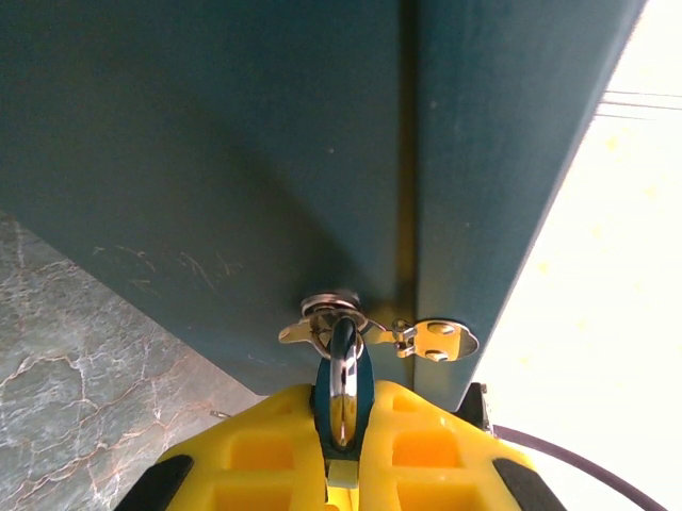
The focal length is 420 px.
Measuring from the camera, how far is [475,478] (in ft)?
0.190

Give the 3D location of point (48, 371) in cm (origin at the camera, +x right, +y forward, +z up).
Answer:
(-7.5, 10.8, -3.0)

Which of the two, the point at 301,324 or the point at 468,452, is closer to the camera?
the point at 468,452

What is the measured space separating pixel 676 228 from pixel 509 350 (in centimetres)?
29.2

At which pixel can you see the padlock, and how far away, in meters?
[343,367], 0.073 meters

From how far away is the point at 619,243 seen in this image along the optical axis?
0.605 meters

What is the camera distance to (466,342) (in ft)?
0.272

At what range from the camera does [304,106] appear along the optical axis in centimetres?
4.4

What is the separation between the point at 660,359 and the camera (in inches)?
22.04

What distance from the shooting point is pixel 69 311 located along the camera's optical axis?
0.362 feet

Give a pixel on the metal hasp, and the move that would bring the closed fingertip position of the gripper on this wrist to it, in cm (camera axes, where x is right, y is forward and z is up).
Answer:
(432, 338), offset (1.8, -1.0, 1.8)

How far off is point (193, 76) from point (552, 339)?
657 millimetres

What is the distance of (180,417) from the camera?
17.0cm

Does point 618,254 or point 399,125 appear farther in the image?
point 618,254

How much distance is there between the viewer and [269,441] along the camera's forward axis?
7.1 centimetres

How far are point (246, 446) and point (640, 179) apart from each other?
2.411ft

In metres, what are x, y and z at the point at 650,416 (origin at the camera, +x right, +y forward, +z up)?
(0.416, 0.549, -0.212)

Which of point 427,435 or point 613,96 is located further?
point 613,96

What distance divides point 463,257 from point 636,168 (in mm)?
719
